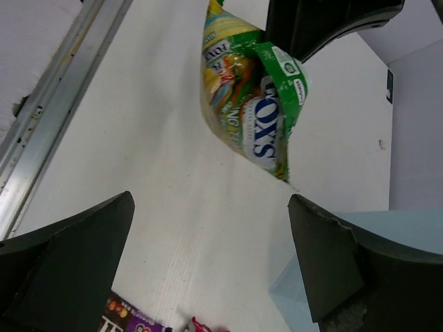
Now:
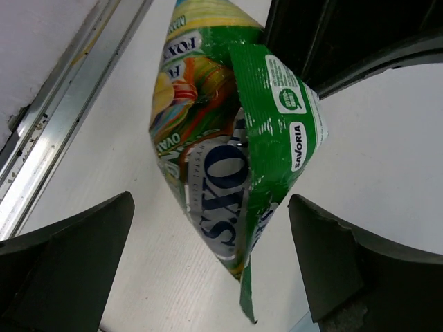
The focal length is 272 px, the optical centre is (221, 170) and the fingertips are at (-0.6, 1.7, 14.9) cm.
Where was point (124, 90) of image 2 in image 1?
[108, 85]
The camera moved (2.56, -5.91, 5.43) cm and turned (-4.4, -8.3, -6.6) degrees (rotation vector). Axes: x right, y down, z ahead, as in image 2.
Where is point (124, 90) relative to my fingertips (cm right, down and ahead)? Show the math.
In image 1: (108, 85)
Lens distortion: small
Corrected for the turn = (108, 85) rotated by (4.4, 8.3, 6.6) degrees = (161, 56)
Shift in x = 161 − 124 = 37 px
Pixels from centre = 161 − 221 = -60 px
Depth = (focal length × move right − pixels from centre × move ahead) / shift = (272 × 2.56 − (-60) × 5.43) / 37 = (696.32 − (-325.8)) / 37 = 1022.12 / 37 = 27.6 cm
Right of the camera = (x − centre x) × depth / focal length = (124 − 221) × 27.6 / 272 = -9.8 cm
Down from the camera = (y − centre y) × depth / focal length = (90 − 170) × 27.6 / 272 = -8.1 cm
Offset = (right, down, depth) − fingertips = (-9.8, -8.1, 27.6) − (-0.6, 1.7, 14.9) = (-9.2, -9.8, 12.7) cm
Would closing now pinch that exact spot? no
